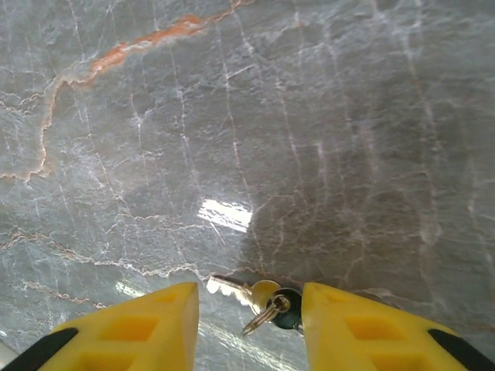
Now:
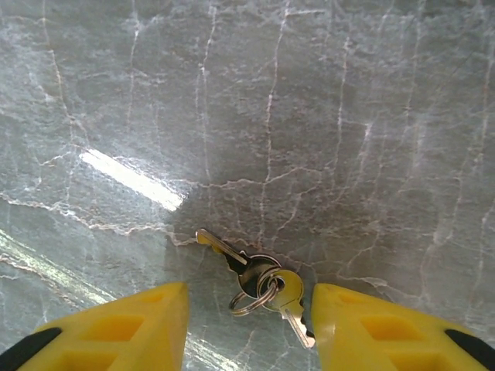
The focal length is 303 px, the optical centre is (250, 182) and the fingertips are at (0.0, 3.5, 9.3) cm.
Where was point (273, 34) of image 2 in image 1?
[223, 95]
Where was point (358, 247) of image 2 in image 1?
[349, 259]
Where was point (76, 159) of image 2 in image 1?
[124, 224]
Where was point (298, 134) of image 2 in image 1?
[264, 167]
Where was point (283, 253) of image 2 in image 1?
[284, 275]
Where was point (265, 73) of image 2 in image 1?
[226, 127]
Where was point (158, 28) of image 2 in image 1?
[150, 118]
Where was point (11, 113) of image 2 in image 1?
[85, 201]
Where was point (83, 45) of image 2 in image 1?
[112, 143]
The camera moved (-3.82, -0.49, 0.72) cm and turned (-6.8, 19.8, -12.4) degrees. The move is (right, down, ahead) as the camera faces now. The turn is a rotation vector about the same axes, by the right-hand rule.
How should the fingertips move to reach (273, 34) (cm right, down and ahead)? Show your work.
Match in image 1: (223, 95)
Lens distortion: small
Corrected for the turn = (223, 95) rotated by (6.8, -19.8, 12.4) degrees = (134, 28)
Disparity in x = 134 − 273 = -139 px
Pixels from centre = 134 − 250 = -116 px
Depth = (focal length × move right − pixels from centre × move ahead) ÷ disparity = (303 × (-3.82) − (-116) × 0.72) ÷ (-139) = (-1157.46 − (-83.52)) ÷ (-139) = -1073.94 ÷ (-139) = 7.7 cm
Right of the camera = (x − centre x) × depth ÷ focal length = (273 − 250) × 7.7 ÷ 303 = 0.6 cm
Down from the camera = (y − centre y) × depth ÷ focal length = (34 − 182) × 7.7 ÷ 303 = -3.8 cm
From the fingertips = (right, down, depth) − fingertips = (0.6, -3.8, 7.7) − (0.0, 3.5, 9.3) = (0.6, -7.3, -1.6) cm
Would closing now pinch that exact spot? no
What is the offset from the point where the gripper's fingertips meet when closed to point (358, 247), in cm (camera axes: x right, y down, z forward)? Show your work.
Match in image 1: (349, 259)
Lens distortion: small
Corrected for the turn = (349, 259) rotated by (6.8, -19.8, 12.4) degrees = (227, 226)
Disparity in x = 227 − 358 = -131 px
Pixels from centre = 227 − 250 = -23 px
Depth = (focal length × move right − pixels from centre × move ahead) ÷ disparity = (303 × (-3.82) − (-23) × 0.72) ÷ (-131) = (-1157.46 − (-16.56)) ÷ (-131) = -1140.9 ÷ (-131) = 8.7 cm
Right of the camera = (x − centre x) × depth ÷ focal length = (358 − 250) × 8.7 ÷ 303 = 3.1 cm
Down from the camera = (y − centre y) × depth ÷ focal length = (247 − 182) × 8.7 ÷ 303 = 1.9 cm
From the fingertips = (right, down, depth) − fingertips = (3.1, 1.9, 8.7) − (0.0, 3.5, 9.3) = (3.1, -1.6, -0.6) cm
Would closing now pinch that exact spot? maybe
